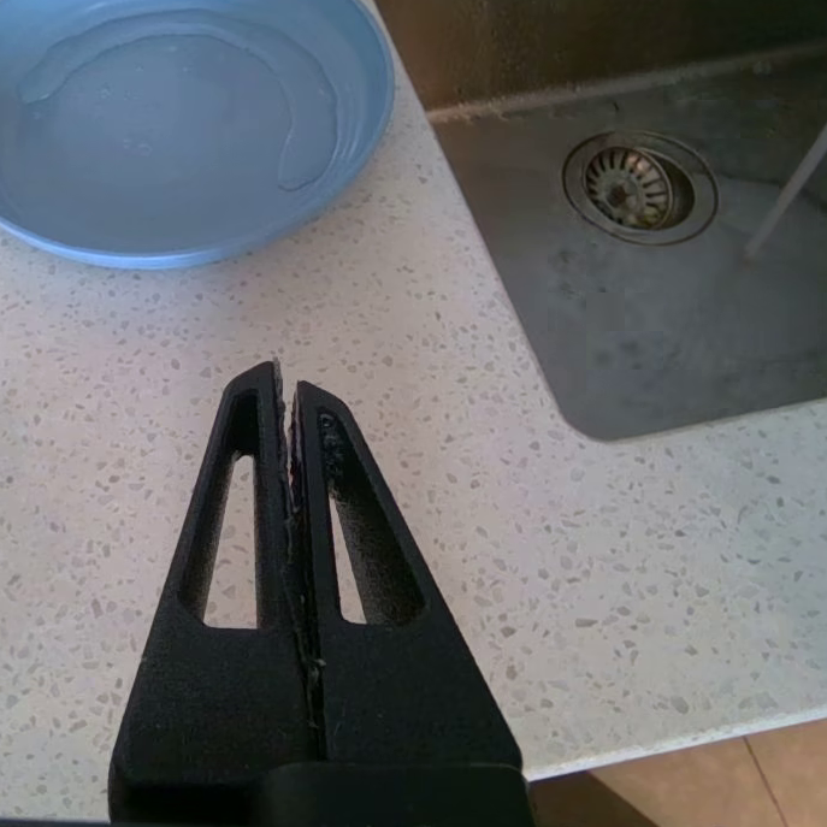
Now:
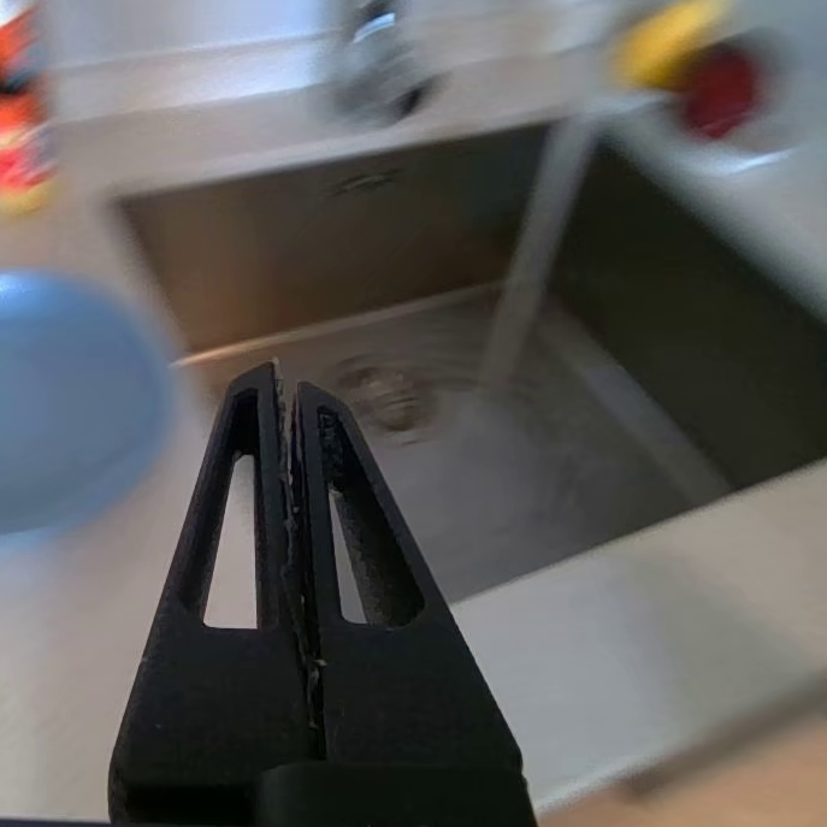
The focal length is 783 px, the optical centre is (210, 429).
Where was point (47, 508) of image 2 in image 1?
[213, 235]
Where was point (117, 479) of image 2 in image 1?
[307, 206]
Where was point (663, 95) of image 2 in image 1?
out of view
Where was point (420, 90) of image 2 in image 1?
out of view
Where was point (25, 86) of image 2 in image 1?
out of view
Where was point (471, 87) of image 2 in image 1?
out of view
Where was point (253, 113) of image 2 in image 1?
out of view
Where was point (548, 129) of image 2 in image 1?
out of view
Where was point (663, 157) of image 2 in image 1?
out of view
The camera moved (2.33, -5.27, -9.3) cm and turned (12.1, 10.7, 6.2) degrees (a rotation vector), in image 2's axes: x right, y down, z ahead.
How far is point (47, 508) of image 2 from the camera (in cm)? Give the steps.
Match in image 1: (213, 235)
Lens distortion: small
With the camera's turn undone = (213, 235) rotated by (-12.1, -10.7, -6.2) degrees = (55, 411)
Shift in y = 411 - 508 = -97 px
Pixels from centre = 411 - 429 = -18 px
Depth = (focal length · move down - pixels from centre · move ahead) / shift = (783 · (-5.27) - (-18) · (-9.3)) / (-97) = (-4126.41 - 167.4) / (-97) = -4293.81 / (-97) = 44.3 cm
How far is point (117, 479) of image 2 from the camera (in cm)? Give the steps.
Match in image 1: (307, 206)
Lens distortion: small
With the camera's turn undone = (307, 206) rotated by (-12.1, -10.7, -6.2) degrees = (144, 377)
Shift in y = 377 - 479 = -102 px
Pixels from centre = 377 - 429 = -52 px
Depth = (focal length · move down - pixels from centre · move ahead) / shift = (783 · (-5.27) - (-52) · (-9.3)) / (-102) = (-4126.41 - 483.6) / (-102) = -4610.01 / (-102) = 45.2 cm
